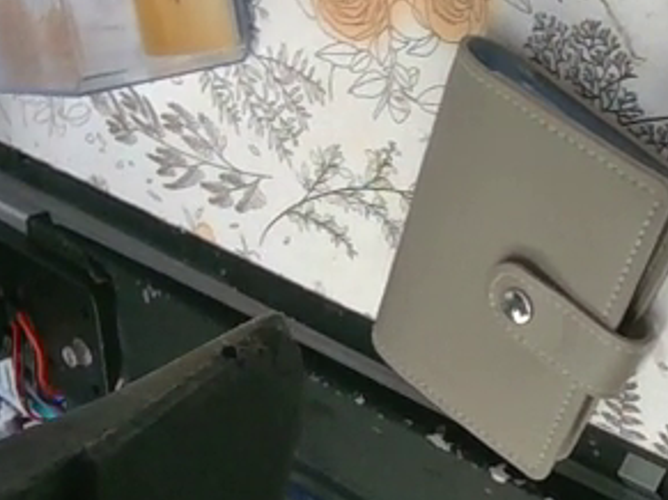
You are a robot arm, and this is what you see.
- greater camera distance (pixel (451,407), pixel (593,232)): pixel (451,407)
- pixel (281,47) depth value: 33.8 cm
- greater camera distance (pixel (634,372), pixel (359,223)): pixel (359,223)
- farther one between pixel (276,202) and pixel (517,97): pixel (276,202)
- pixel (359,223) → pixel (593,232) length: 11.0 cm
